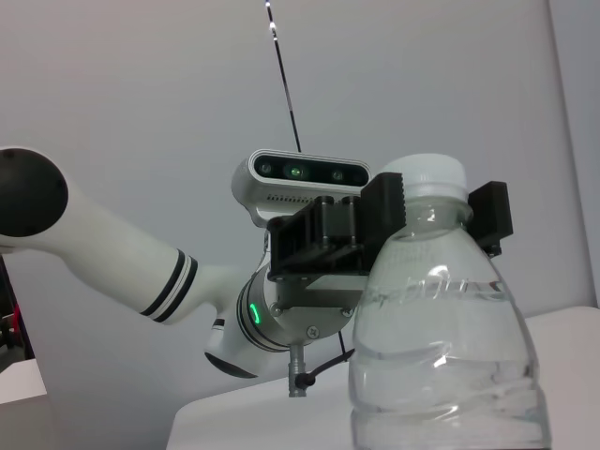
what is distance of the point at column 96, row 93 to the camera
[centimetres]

Roughly 68.7 cm.

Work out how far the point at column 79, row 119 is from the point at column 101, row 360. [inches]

Roughly 12.1 in in a straight line.

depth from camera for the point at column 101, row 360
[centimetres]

I'd estimate 74.4 cm.

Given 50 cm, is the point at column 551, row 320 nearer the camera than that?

No

